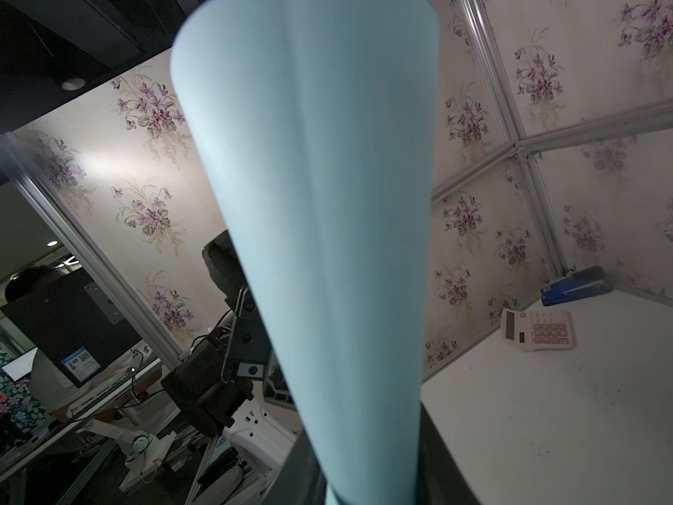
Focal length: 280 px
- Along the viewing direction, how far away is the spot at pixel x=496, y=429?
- It's 536 millimeters away.
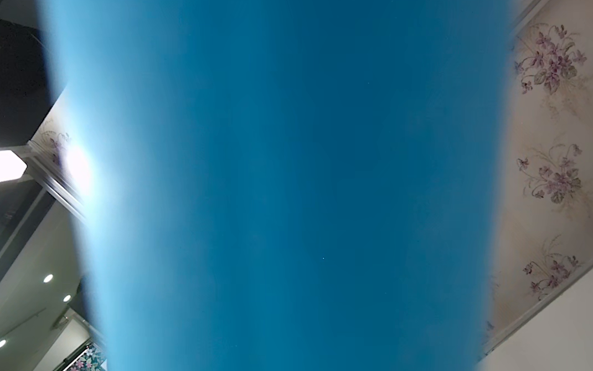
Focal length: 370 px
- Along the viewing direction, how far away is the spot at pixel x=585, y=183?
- It's 709 millimeters away.
